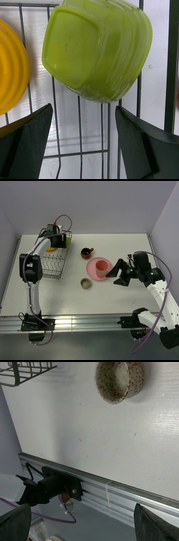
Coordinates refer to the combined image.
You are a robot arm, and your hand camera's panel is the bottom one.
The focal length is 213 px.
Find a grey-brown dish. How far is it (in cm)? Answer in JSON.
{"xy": [120, 376], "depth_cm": 34.0}
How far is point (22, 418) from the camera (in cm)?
69.4
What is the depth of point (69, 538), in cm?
81.5
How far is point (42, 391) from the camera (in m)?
0.539
